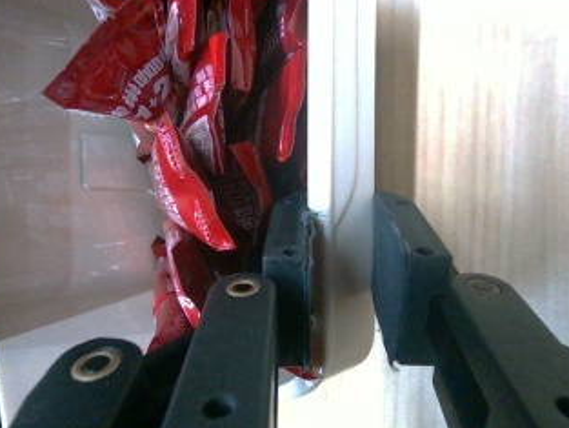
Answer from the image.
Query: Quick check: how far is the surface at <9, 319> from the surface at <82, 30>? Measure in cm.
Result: The distance is about 10.3 centimeters.
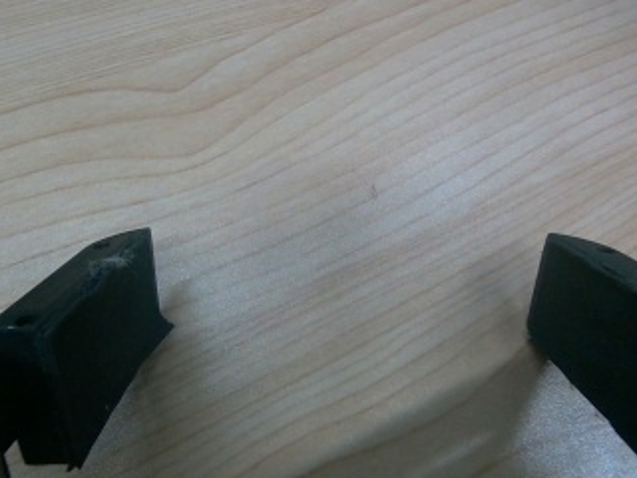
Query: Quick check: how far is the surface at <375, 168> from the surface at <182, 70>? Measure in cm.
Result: The distance is about 6.8 centimeters.
